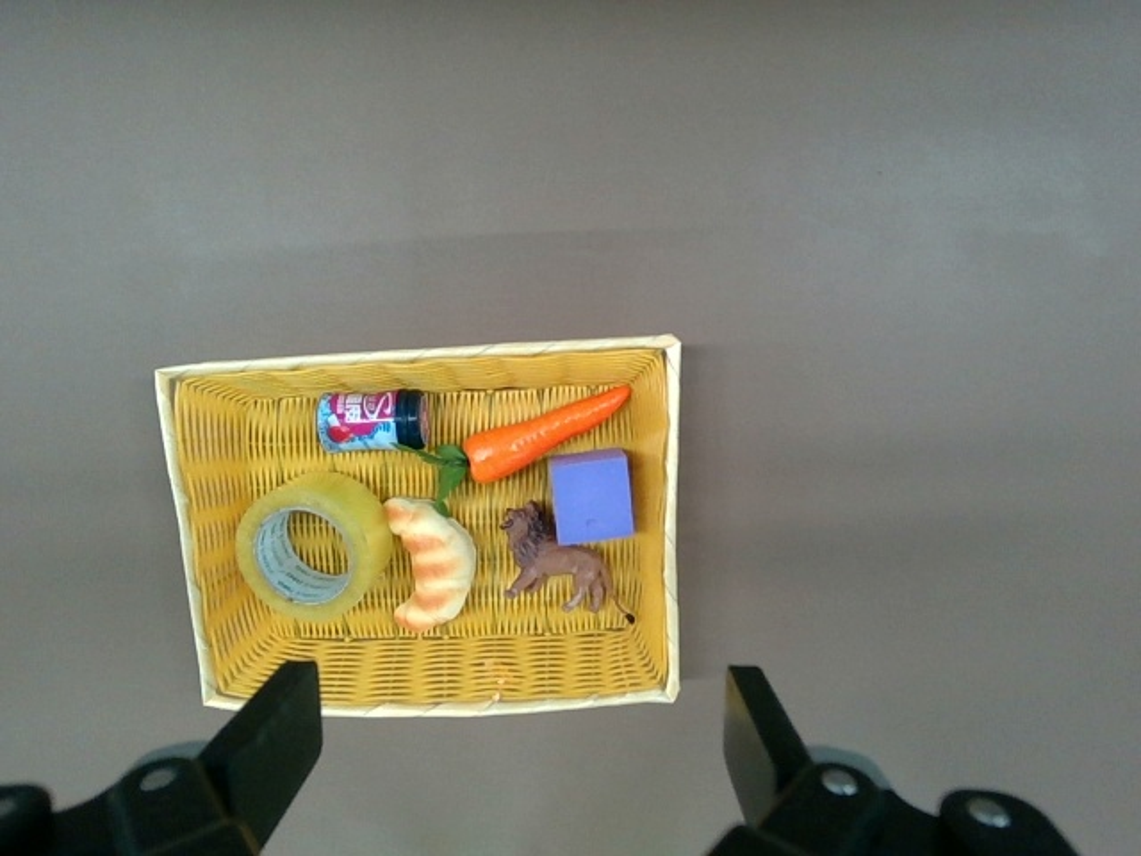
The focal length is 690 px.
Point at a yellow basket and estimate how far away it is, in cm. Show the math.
Location: (239, 436)
Edges: (183, 547), (674, 519)
Size in pixels = sqrt((674 - 183)^2 + (547 - 519)^2) = 492 px
Real size ≈ 38.0 cm
Depth = focal length * real size / size in pixels = 690 * 38.0 / 492 = 53.3 cm
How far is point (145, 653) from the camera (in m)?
0.611
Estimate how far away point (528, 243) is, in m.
0.558
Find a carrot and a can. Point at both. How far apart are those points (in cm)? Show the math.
Carrot: at (496, 453), depth ≈ 54.3 cm
Can: at (353, 419), depth ≈ 52.8 cm
Offset in the image plane ≈ 11.1 cm
Depth offset = 54.3 - 52.8 = 1.5 cm
Total distance = sqrt(offset in the image plane^2 + depth offset^2) = sqrt(11.1^2 + 1.5^2) = 11.2 cm
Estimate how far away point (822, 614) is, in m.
0.610
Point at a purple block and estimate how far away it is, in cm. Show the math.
Location: (589, 480)
Edges: (587, 453), (597, 542)
Size in pixels = sqrt((597 - 587)^2 + (542 - 453)^2) = 90 px
Real size ≈ 6.9 cm
Depth = focal length * real size / size in pixels = 690 * 6.9 / 90 = 52.9 cm
